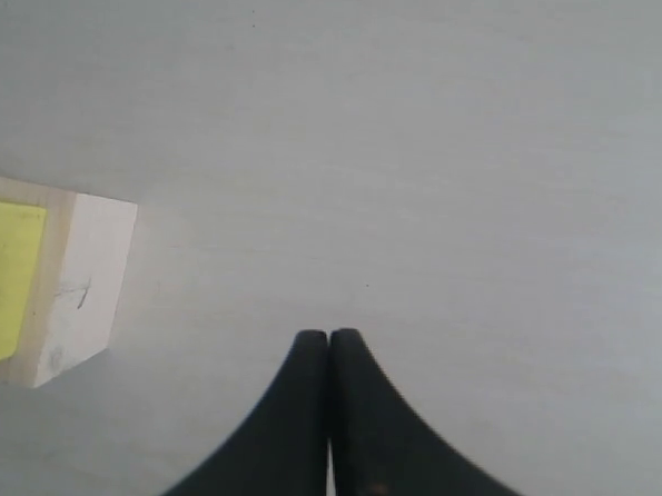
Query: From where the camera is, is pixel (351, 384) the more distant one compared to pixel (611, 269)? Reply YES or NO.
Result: NO
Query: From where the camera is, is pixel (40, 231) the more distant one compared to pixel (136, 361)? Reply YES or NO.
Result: NO
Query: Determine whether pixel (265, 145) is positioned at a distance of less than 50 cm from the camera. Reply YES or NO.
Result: YES
